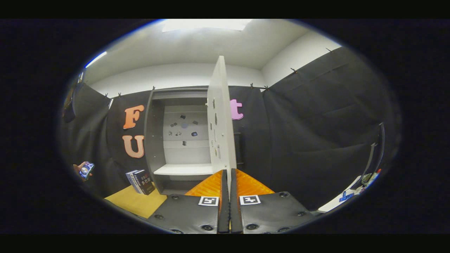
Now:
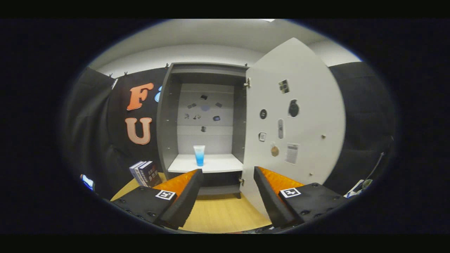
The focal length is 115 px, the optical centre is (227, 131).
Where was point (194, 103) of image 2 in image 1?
[176, 122]
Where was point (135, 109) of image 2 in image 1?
[130, 128]
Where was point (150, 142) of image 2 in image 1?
[143, 155]
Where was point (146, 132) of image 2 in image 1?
[140, 147]
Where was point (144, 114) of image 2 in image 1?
[137, 132]
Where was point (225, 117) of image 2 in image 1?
[201, 133]
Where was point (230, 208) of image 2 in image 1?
hidden
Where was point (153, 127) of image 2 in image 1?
[145, 143]
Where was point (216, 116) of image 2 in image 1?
[194, 132]
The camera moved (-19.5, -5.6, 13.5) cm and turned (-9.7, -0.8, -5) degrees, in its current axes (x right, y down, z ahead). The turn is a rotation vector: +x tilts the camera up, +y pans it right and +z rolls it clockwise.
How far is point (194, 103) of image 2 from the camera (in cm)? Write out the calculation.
Same point in image 1: (176, 122)
Lens distortion: too large to triangulate
Estimated depth ~ 78.7 cm
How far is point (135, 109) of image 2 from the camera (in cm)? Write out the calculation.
Same point in image 1: (130, 128)
Lens distortion: too large to triangulate
Estimated depth ~ 77.4 cm
